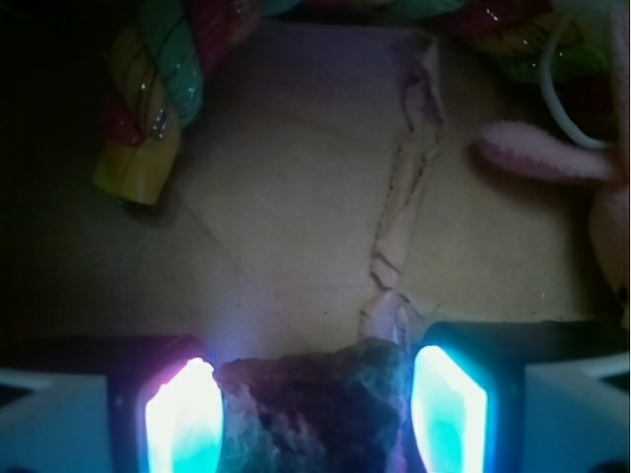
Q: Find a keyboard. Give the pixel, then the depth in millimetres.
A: I can't see the keyboard here.
Q: i need the depth for the surface at [138, 192]
Answer in a sentence.
A: From the look of it, the surface at [138, 192] is 68 millimetres from the camera.
Q: Less than 50 millimetres between the lens and the surface at [476, 262]? Reply YES or NO.
A: NO
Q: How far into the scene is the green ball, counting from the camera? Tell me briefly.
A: This photo doesn't show any green ball.
